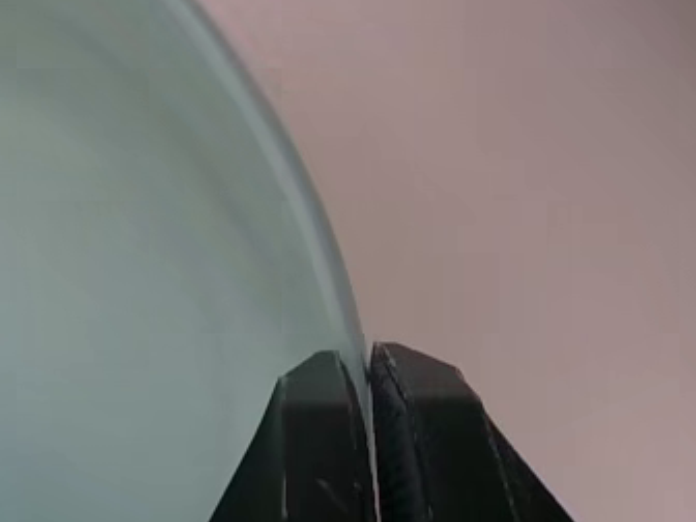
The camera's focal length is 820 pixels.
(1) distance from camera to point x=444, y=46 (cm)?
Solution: Its depth is about 17.8 cm.
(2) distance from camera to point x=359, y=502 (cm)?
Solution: Its depth is about 6.9 cm.
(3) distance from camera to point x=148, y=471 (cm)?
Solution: Its depth is about 13.5 cm.
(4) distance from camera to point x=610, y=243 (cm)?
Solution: Its depth is about 16.8 cm.
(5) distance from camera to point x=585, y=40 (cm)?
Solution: Its depth is about 17.4 cm.
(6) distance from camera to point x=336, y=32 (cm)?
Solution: Its depth is about 18.1 cm.
